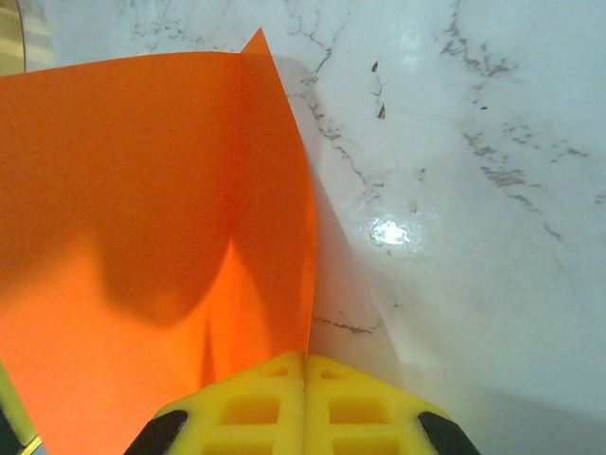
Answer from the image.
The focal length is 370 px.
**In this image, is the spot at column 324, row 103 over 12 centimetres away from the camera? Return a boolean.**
False

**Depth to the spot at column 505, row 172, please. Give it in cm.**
Roughly 6.4 centimetres

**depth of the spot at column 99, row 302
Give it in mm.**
Roughly 83 millimetres

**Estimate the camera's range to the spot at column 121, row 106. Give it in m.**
Roughly 0.080 metres

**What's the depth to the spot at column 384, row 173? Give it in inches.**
Roughly 3.2 inches

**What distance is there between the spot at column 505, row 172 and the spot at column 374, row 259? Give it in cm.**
Roughly 3.2 centimetres

